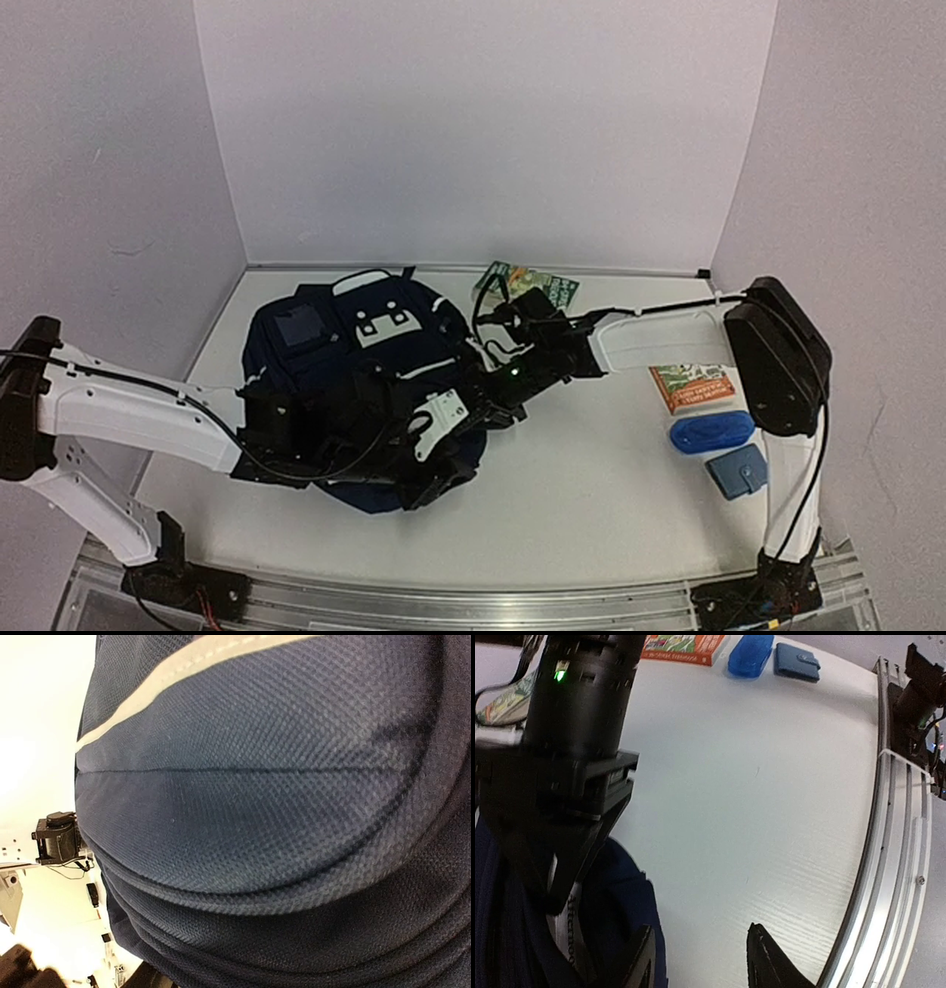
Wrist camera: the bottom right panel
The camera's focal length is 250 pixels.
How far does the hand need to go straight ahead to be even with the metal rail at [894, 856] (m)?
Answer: 0.116
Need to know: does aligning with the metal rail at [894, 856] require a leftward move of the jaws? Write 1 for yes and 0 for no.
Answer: 0
